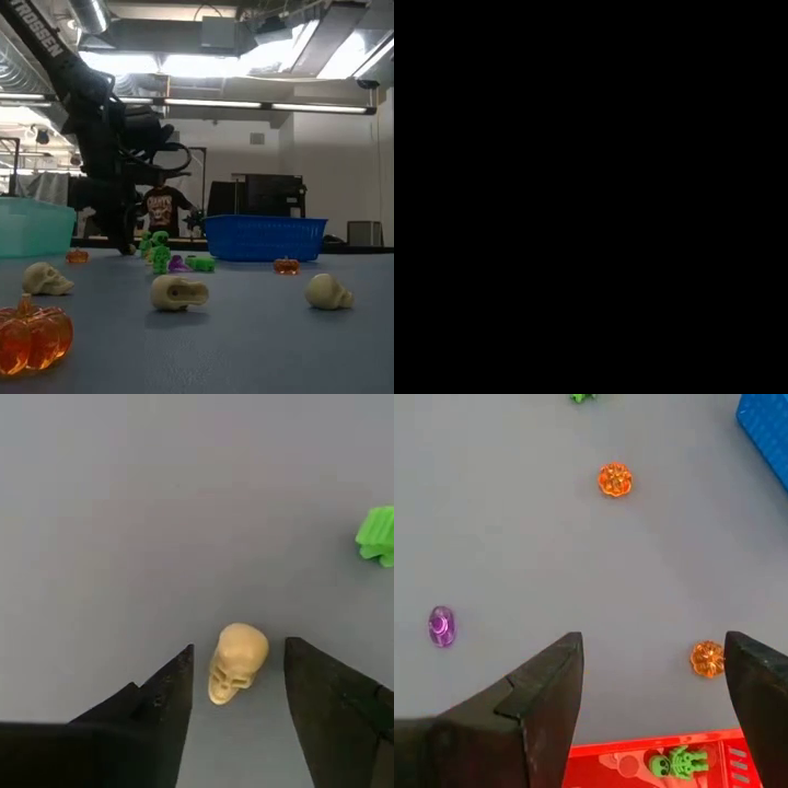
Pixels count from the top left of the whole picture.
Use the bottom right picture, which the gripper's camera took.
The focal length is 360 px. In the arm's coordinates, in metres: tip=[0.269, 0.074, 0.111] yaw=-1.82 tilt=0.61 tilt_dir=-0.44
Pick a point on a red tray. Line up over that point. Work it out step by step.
Red tray: at (605, 764)
Where the gripper would land: (615, 664)
Offset right in the picture ≈ -0.007 m
Offset up in the picture ≈ -0.058 m
Picture right, in the arm's axes = (cos(yaw), sin(yaw)) = (cos(-1.82), sin(-1.82)) = (-0.247, -0.969)
Picture up, in the arm's axes = (-sin(yaw), cos(yaw)) = (0.969, -0.247)
Move = offset right × picture right + offset up × picture up = -0.007 × (-0.247, -0.969) + (-0.058) × (0.969, -0.247) = (-0.054, 0.021) m
New position = tip + move = (0.269, 0.074) + (-0.054, 0.021) = (0.215, 0.095) m
Length of the move = √((-0.054)² + 0.021²) = 0.058 m
Already lined up (within 0.02 m)? 0.058 ≥ 0.02, so no
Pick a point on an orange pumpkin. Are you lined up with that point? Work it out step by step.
Orange pumpkin: at (707, 660)
Where the gripper would land: (615, 664)
Offset right in the picture ≈ 0.060 m
Offset up in the picture ≈ 0.003 m
Picture right, in the arm's axes = (cos(yaw), sin(yaw)) = (cos(-1.82), sin(-1.82)) = (-0.247, -0.969)
Picture up, in the arm's axes = (-sin(yaw), cos(yaw)) = (0.969, -0.247)
Move = offset right × picture right + offset up × picture up = 0.060 × (-0.247, -0.969) + 0.003 × (0.969, -0.247) = (-0.012, -0.059) m
New position = tip + move = (0.269, 0.074) + (-0.012, -0.059) = (0.257, 0.015) m
Length of the move = √((-0.012)² + (-0.059)²) = 0.060 m
Lined up (within 0.02 m)? 0.060 ≥ 0.02, so no
